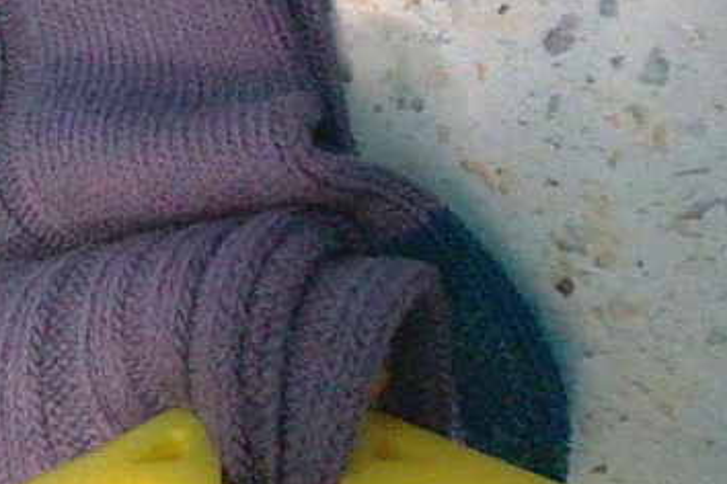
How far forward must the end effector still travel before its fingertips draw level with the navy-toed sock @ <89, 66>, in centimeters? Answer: 3.8 cm.
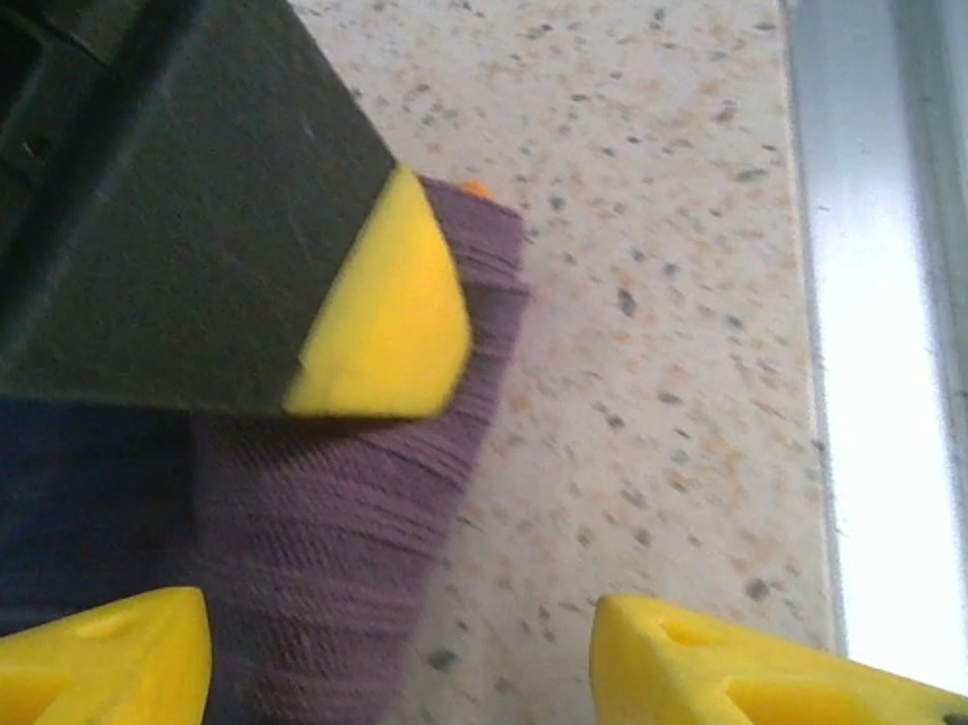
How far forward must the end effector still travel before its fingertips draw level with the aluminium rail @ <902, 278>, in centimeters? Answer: 5.4 cm.
